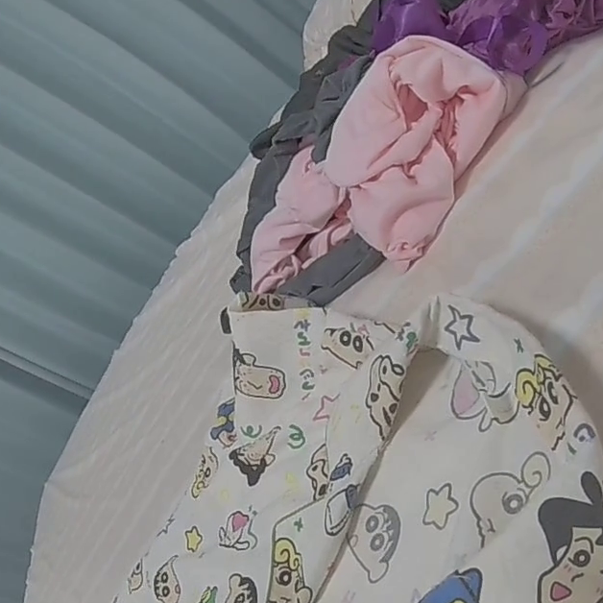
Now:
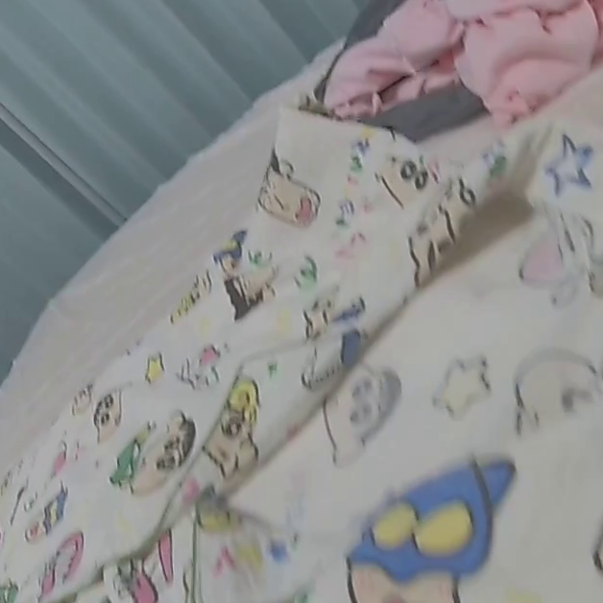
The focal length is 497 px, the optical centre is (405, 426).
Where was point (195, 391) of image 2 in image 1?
[240, 553]
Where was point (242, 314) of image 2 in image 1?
[254, 480]
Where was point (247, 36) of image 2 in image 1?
[148, 189]
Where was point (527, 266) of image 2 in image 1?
[456, 404]
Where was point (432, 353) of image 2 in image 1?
[411, 487]
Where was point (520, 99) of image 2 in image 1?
[411, 247]
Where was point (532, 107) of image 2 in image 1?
[421, 249]
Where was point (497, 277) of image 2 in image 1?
[438, 417]
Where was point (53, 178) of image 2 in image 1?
[12, 369]
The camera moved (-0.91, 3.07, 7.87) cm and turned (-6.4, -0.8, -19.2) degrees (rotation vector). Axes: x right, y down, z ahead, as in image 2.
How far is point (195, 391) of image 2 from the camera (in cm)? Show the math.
In image 1: (240, 553)
Lens distortion: too large to triangulate
Depth ≈ 28.0 cm
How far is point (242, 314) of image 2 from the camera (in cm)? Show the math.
In image 1: (254, 480)
Lens distortion: too large to triangulate
Depth ≈ 30.6 cm
